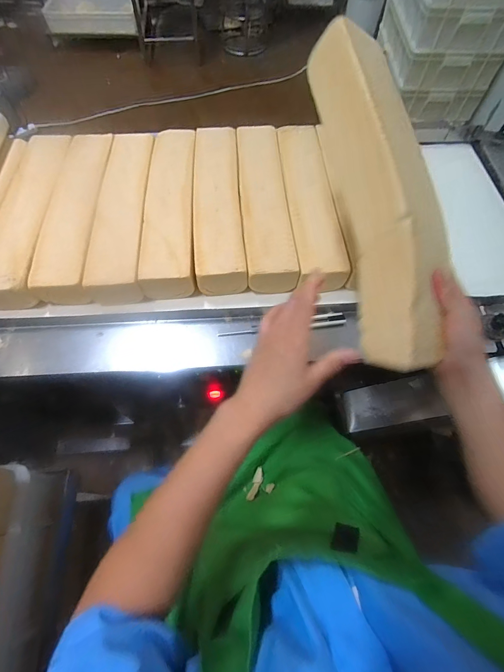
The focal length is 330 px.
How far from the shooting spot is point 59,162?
58.8 centimetres

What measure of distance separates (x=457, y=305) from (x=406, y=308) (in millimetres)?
75

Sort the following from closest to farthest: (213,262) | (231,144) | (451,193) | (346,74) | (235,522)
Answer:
(346,74) < (213,262) < (235,522) < (231,144) < (451,193)

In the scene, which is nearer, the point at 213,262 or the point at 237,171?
the point at 213,262

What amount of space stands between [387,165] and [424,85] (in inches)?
63.55

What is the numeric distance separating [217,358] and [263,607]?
1.031ft

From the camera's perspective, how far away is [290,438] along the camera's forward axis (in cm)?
61.0

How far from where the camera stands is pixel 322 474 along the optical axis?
0.554 m

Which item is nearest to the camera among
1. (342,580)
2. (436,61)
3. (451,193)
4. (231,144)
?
(342,580)

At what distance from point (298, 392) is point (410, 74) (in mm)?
1750

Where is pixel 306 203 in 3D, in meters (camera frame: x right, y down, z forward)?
(0.089, -0.216, 0.538)

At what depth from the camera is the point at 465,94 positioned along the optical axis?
4.784 feet

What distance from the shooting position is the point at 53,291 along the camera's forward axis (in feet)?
1.595

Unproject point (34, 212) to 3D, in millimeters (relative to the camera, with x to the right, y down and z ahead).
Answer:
(-354, -202, 537)

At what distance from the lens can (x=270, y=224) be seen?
1.744ft

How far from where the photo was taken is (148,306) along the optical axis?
0.514 meters

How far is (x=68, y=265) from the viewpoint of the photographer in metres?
0.490

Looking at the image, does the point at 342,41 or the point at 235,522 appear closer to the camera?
the point at 342,41

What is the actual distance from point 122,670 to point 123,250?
18.14 inches

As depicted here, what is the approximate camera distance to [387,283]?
303 mm

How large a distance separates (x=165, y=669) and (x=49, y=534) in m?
0.421

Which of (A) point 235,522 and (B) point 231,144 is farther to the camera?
(B) point 231,144

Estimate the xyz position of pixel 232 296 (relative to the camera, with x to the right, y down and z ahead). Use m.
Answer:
(-0.031, -0.063, 0.536)
